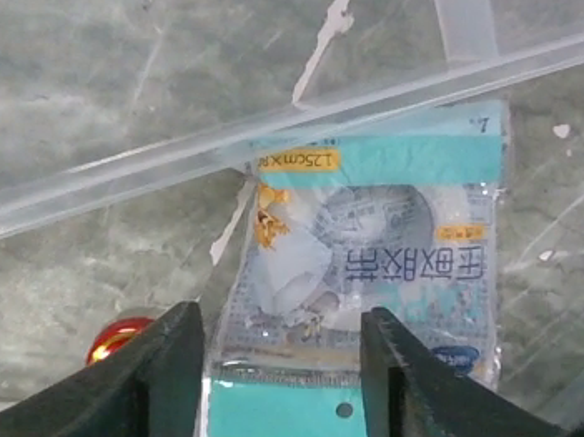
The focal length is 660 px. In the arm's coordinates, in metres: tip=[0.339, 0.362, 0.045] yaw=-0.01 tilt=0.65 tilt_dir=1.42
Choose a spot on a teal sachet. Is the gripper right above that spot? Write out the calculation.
Teal sachet: at (361, 268)
Going straight down, the gripper lands at: (288, 292)
Offset right in the image ≈ 0.018 m
Offset up in the image ≈ 0.006 m
Image right, in the arm's axes = (cos(yaw), sin(yaw)) = (cos(-0.01), sin(-0.01)) = (1.000, -0.010)
Image up, in the arm's axes = (-sin(yaw), cos(yaw)) = (0.010, 1.000)
Move = offset right * image right + offset up * image up = 0.018 * (1.000, -0.010) + 0.006 * (0.010, 1.000) = (0.018, 0.006) m
New position = tip + move = (0.339, 0.362) + (0.018, 0.006) = (0.357, 0.368) m
Distance to move = sqrt(0.018^2 + 0.006^2) = 0.019 m
Lined up (within 0.02 m)? 0.019 < 0.02, so yes
